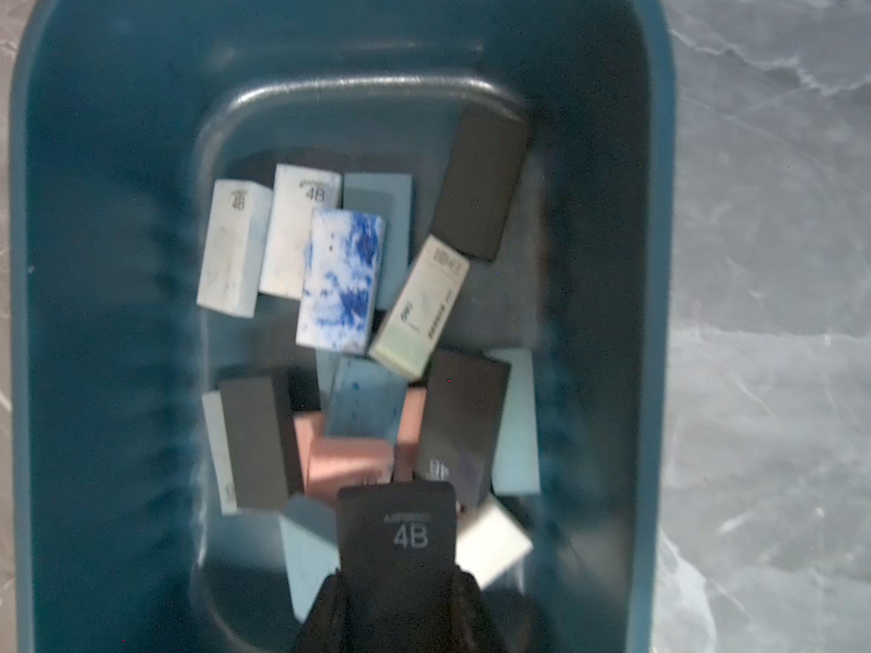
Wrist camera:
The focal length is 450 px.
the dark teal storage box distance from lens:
0.153 meters
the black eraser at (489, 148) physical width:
0.024 meters
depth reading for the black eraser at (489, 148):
0.153 meters
